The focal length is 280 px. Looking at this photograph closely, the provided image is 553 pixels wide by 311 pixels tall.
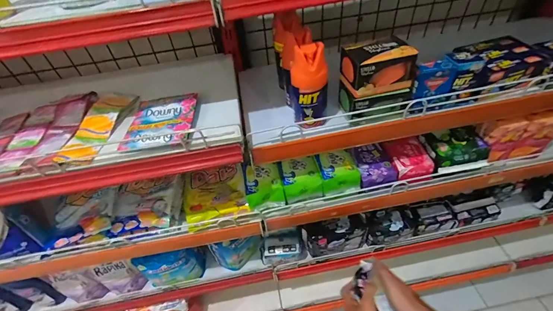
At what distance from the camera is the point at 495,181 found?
66.6cm

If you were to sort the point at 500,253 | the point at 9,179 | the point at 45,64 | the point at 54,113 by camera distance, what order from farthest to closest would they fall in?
the point at 500,253, the point at 45,64, the point at 54,113, the point at 9,179

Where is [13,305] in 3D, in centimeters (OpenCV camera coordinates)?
(-74.8, 42.7, 80.1)

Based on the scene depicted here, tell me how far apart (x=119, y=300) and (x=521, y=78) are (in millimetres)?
1122

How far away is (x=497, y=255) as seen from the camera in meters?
1.035

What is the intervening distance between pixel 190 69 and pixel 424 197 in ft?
2.130

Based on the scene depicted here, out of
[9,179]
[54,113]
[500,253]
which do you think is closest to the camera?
[9,179]

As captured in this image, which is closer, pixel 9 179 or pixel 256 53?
pixel 9 179

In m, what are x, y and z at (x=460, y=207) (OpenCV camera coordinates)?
(0.551, 0.154, 0.843)

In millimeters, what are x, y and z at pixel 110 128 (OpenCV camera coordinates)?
(-301, -50, 510)

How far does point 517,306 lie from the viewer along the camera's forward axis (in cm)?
122.6

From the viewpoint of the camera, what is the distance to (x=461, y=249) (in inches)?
43.91

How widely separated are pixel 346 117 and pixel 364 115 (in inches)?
1.28

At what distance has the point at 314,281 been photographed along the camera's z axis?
3.340 feet

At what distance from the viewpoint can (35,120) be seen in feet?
1.803

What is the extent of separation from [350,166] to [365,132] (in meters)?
0.114

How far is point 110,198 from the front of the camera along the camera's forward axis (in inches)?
25.77

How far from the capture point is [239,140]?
18.52 inches

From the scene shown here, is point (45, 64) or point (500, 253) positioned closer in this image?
point (45, 64)

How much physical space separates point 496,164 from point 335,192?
37.4cm

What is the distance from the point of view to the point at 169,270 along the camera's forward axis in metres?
0.753

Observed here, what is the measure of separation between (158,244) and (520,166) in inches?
34.08

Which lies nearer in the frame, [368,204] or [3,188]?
[3,188]
